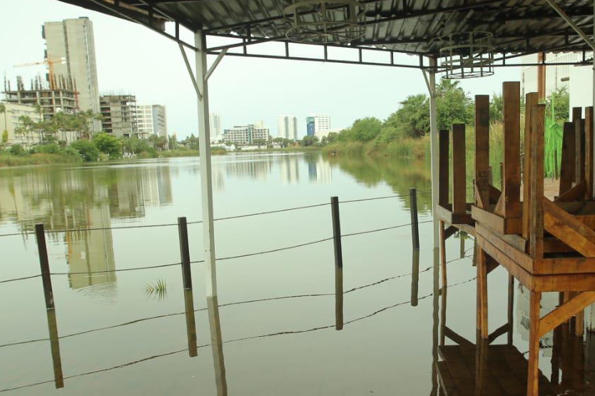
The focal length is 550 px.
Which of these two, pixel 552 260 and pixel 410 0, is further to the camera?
pixel 410 0

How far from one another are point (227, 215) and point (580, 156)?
15.7 m

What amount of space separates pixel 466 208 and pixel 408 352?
2.09 meters

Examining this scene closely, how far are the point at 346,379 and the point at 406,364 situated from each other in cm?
66

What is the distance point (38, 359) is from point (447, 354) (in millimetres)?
4436

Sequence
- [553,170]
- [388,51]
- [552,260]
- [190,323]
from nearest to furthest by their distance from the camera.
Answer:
[552,260] < [190,323] < [388,51] < [553,170]

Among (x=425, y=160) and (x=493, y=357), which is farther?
(x=425, y=160)

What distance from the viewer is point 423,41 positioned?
1153cm

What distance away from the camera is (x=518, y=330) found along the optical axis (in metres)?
5.86

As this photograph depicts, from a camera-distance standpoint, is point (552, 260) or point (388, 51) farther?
point (388, 51)

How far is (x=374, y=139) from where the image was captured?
63.2m

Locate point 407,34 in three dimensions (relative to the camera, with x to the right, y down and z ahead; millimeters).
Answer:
(2285, -3283, 11334)

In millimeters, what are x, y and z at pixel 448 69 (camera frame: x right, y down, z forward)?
(2563, -2134, 9239)

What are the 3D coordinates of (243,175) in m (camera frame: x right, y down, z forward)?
(-3.99, -1.59, 44.37)

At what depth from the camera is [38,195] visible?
29.3 metres

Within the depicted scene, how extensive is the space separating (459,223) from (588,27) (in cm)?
764

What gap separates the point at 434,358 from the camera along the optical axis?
5.20 meters

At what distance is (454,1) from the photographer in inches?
360

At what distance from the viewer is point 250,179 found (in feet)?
131

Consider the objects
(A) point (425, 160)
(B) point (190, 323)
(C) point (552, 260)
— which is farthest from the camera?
(A) point (425, 160)

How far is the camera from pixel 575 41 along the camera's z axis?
41.2ft

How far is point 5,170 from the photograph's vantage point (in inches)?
2158

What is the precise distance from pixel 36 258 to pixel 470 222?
39.1ft
